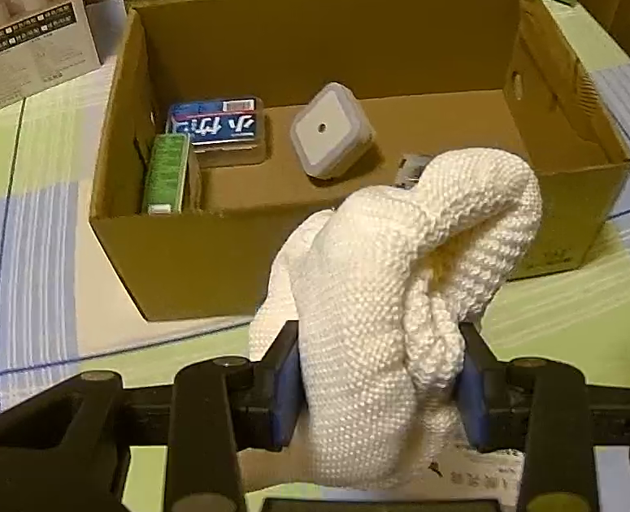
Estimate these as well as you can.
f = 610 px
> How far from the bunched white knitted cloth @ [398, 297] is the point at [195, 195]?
372 mm
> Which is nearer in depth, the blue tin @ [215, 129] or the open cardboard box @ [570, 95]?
the open cardboard box
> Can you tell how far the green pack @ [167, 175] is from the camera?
436 mm
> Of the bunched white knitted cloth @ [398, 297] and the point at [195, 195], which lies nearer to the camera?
the bunched white knitted cloth @ [398, 297]
